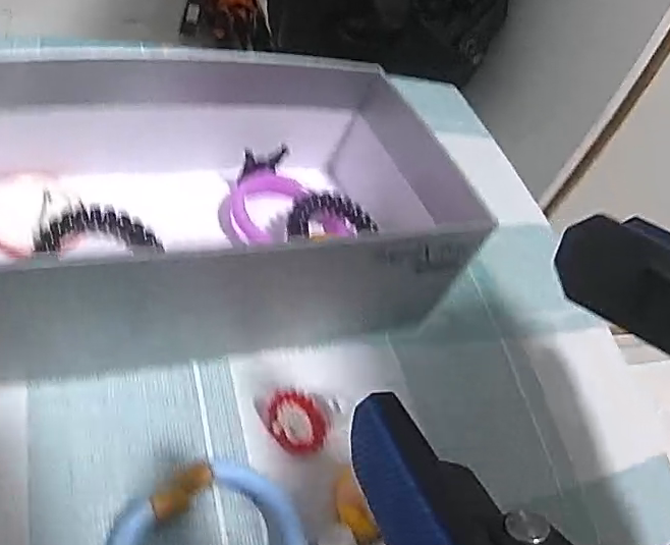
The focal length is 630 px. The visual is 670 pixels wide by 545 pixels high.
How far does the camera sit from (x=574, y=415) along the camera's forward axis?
0.897 feet

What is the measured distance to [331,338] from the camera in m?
0.241

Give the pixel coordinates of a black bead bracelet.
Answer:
(330, 218)

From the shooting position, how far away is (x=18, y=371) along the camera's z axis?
0.564ft

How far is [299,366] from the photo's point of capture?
0.231 m

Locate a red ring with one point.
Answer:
[294,417]

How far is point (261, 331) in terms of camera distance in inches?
8.33

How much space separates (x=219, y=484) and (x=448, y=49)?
1.455 ft

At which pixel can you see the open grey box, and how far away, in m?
(208, 300), 0.182 m

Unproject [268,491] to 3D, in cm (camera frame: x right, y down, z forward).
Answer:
(-1.8, 6.7, 18.5)

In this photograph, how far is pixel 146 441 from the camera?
0.614 ft

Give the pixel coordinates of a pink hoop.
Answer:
(9, 218)

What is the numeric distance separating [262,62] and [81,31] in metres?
0.957

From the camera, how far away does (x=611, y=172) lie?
0.544m

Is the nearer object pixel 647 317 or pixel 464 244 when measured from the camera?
pixel 647 317

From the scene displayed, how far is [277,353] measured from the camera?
0.230 metres

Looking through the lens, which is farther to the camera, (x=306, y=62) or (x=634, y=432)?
(x=634, y=432)

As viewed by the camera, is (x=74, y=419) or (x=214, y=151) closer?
(x=74, y=419)

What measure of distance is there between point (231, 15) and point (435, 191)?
3.190ft

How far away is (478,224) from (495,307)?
0.085 metres

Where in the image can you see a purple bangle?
[259, 208]

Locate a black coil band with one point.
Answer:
(101,228)

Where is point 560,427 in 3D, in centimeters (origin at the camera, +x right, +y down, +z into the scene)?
(10.5, 6.8, 26.5)
